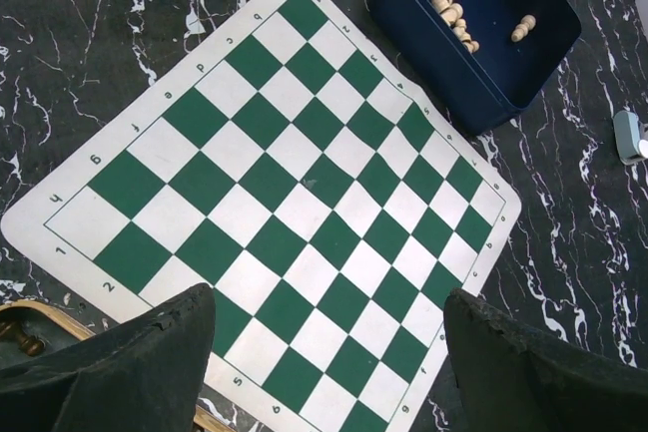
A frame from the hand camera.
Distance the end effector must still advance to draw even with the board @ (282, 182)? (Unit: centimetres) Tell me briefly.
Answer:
The board is 18.3 cm ahead.
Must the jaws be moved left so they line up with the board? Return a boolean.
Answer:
True
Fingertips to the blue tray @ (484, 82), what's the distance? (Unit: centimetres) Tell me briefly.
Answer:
About 33.6 cm straight-line.
